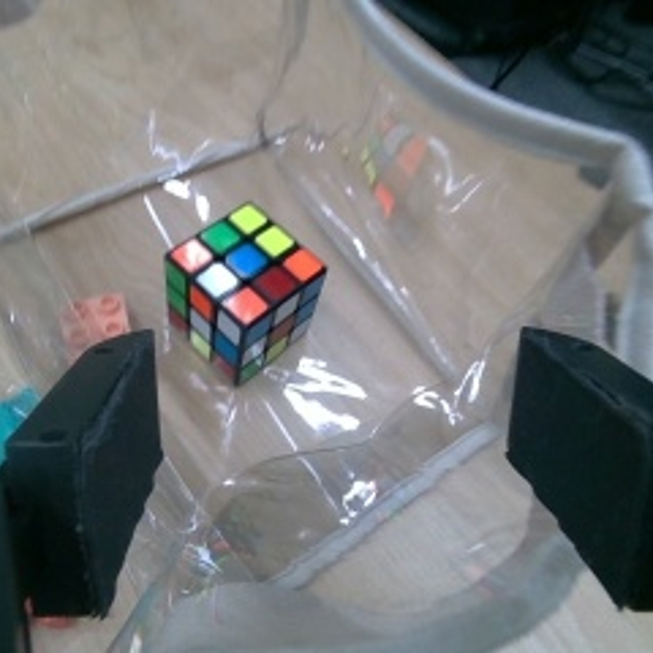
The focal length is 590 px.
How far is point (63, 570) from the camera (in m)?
0.067
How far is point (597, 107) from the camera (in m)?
1.587
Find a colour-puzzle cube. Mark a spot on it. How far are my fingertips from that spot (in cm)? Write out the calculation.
Where the fingertips would meet: pixel (331, 361), depth ≈ 11.2 cm
Colour-puzzle cube: pixel (243, 276), depth ≈ 27.4 cm
Forward = object depth - fingertip depth = 27.4 - 11.2 = 16.2 cm
Right of the fingertips ≈ -2.8 cm
Down from the fingertips ≈ -3.0 cm
Straight-line distance = √(forward² + right² + down²) = √(16.2² + (-2.8)² + (-3.0)²) = 16.7 cm
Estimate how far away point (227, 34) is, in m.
0.466
